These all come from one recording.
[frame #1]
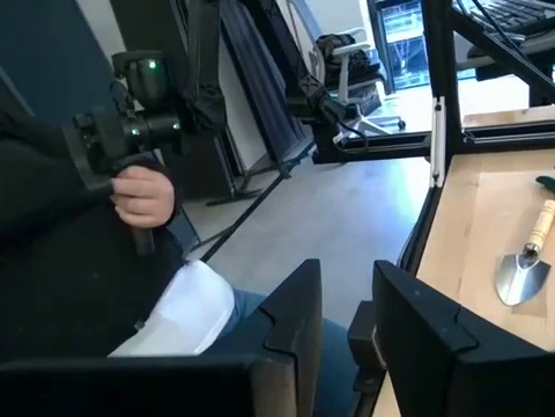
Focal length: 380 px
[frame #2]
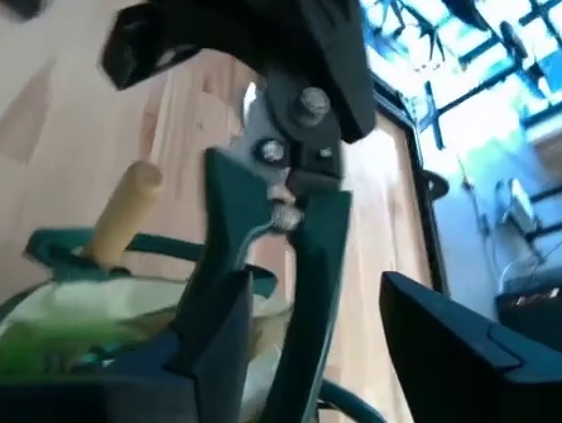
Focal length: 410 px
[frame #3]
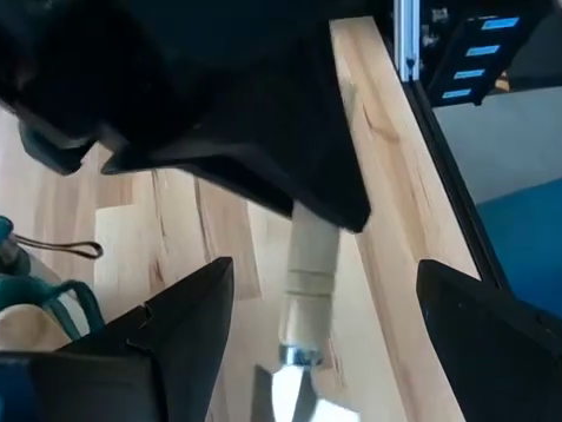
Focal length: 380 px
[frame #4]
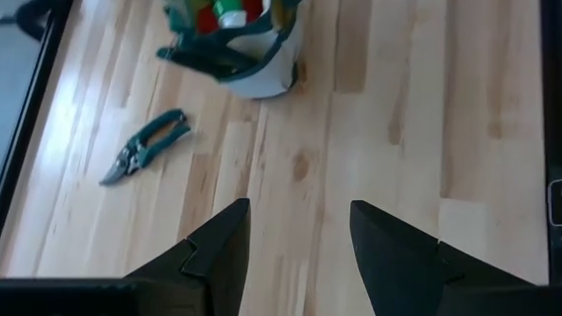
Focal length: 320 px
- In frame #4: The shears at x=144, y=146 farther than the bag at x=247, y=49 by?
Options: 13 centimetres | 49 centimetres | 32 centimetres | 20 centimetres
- 13 centimetres
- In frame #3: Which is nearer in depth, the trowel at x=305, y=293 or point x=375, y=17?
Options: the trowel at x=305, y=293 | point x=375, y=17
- the trowel at x=305, y=293
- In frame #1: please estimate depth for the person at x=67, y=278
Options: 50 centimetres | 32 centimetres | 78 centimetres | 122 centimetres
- 50 centimetres
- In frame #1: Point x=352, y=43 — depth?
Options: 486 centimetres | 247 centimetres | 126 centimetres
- 247 centimetres
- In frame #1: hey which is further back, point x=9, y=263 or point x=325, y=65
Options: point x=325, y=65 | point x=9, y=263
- point x=325, y=65
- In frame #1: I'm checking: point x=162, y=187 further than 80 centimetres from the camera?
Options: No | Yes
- No
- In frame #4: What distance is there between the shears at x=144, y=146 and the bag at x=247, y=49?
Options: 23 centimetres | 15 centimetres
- 23 centimetres
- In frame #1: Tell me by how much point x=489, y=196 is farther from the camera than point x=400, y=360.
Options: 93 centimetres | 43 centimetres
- 43 centimetres
